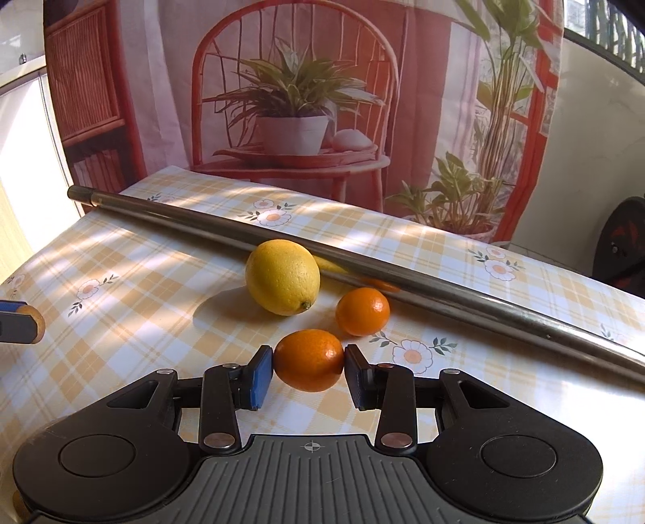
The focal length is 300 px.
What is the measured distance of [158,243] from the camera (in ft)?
1.055

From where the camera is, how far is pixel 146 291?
0.863 feet

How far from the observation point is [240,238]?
289 millimetres

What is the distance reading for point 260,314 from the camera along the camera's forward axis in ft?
0.798

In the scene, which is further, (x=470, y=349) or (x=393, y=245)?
(x=393, y=245)

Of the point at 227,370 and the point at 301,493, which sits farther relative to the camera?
the point at 227,370

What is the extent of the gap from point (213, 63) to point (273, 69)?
0.116 m

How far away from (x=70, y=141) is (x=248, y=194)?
47.4 centimetres

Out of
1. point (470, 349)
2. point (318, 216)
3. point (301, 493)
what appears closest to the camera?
point (301, 493)

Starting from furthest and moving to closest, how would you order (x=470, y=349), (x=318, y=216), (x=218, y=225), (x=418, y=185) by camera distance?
(x=418, y=185)
(x=318, y=216)
(x=218, y=225)
(x=470, y=349)

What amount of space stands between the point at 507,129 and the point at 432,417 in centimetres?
74.5

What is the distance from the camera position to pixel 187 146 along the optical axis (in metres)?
0.548

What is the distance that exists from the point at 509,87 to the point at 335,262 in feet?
2.244

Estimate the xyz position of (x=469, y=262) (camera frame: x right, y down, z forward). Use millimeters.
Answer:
(174, -21, 295)

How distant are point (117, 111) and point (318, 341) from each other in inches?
24.39

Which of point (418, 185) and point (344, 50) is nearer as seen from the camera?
point (344, 50)

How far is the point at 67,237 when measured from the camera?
0.346 m

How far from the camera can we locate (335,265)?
25.4 centimetres

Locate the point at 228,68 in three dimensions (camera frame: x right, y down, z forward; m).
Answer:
(-0.148, -0.397, 0.443)

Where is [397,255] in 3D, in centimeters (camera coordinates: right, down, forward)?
(9.2, -2.7, 30.1)

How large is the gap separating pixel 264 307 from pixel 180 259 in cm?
12.9

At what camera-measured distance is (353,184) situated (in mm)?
645

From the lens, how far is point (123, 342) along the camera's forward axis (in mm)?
218
